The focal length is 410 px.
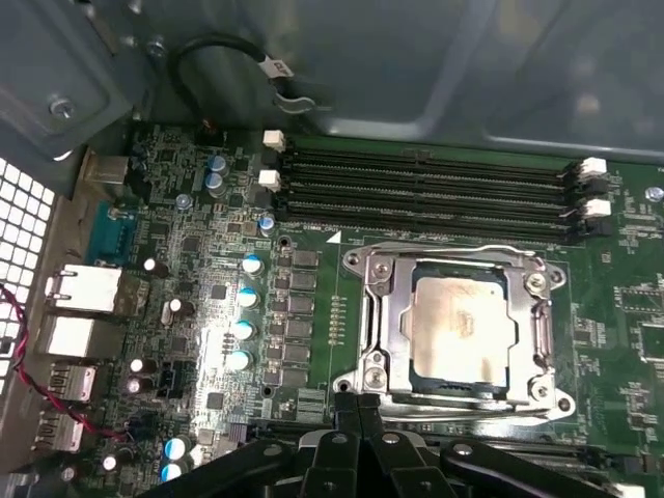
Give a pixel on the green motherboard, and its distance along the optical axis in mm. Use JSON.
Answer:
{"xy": [208, 312], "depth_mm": 181}

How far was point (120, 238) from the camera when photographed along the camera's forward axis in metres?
0.18

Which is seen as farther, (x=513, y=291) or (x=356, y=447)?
(x=513, y=291)

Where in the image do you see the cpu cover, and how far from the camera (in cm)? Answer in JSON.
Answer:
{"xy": [386, 323], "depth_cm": 17.6}

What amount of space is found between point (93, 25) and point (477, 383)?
18.8cm

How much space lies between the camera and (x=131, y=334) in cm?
17.8

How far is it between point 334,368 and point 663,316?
15.2 cm

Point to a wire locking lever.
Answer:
[460,249]

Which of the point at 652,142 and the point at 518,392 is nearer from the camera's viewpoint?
the point at 518,392

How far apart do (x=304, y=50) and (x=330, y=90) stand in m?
0.03

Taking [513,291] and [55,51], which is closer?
[55,51]

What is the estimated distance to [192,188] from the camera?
197mm

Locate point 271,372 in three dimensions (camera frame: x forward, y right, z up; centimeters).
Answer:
(17.4, -2.5, -5.1)

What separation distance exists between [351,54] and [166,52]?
0.232ft

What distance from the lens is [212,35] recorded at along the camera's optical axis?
14.9cm

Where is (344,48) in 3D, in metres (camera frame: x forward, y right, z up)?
(0.156, 0.006, 0.078)

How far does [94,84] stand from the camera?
0.14 metres

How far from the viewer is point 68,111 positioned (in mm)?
132

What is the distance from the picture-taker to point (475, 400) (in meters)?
0.17

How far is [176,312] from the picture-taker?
173 millimetres
